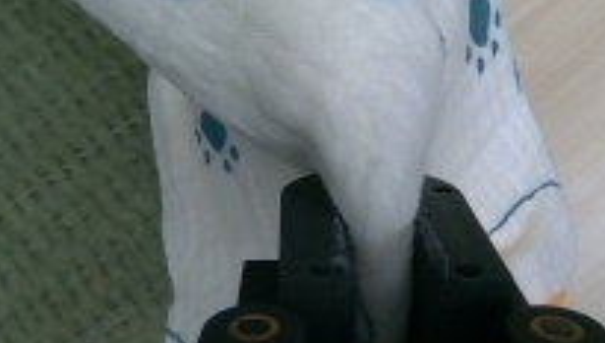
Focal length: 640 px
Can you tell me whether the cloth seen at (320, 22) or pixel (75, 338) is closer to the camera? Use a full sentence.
Between the cloth seen at (320, 22) and pixel (75, 338), the lens is nearest to the cloth seen at (320, 22).

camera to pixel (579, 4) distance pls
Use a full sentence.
The distance between the lens and pixel (579, 4) is 30.6 cm.

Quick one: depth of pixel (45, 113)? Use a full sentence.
The estimated depth of pixel (45, 113) from the camera is 31.2 cm.

